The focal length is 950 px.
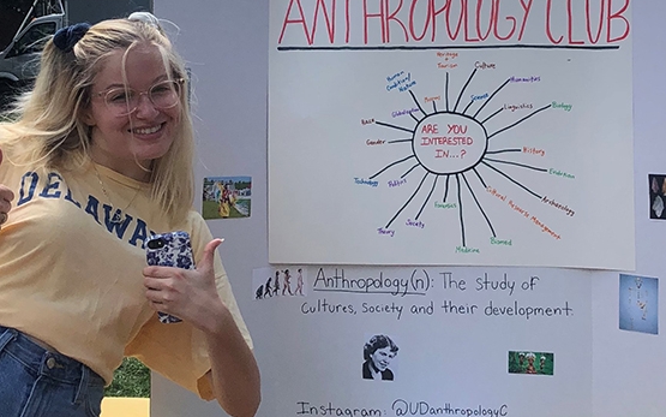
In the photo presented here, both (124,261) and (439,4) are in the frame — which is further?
(439,4)

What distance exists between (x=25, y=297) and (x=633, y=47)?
1.92 metres

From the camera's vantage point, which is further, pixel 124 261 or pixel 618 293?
pixel 618 293

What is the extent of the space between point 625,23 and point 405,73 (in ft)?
2.16

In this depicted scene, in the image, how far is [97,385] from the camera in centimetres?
186

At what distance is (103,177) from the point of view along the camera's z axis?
1892 mm

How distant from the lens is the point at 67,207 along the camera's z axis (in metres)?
1.79

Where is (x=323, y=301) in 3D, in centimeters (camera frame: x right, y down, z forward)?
(-3, 29, 305)

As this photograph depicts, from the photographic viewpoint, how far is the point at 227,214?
2922 millimetres

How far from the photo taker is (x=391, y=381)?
306cm

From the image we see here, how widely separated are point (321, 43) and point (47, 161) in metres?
1.27

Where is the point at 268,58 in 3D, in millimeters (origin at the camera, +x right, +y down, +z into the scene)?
(-201, -467, 2940)

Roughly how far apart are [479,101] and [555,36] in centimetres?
29

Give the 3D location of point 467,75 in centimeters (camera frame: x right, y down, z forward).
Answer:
(41, -40, 290)

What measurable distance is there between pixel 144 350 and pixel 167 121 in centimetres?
55

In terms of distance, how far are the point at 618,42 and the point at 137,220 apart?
5.33 ft

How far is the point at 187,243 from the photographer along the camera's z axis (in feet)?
5.90

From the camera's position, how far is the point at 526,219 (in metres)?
2.92

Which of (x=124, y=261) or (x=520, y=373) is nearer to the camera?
(x=124, y=261)

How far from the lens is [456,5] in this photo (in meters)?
2.88

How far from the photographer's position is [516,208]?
2924mm
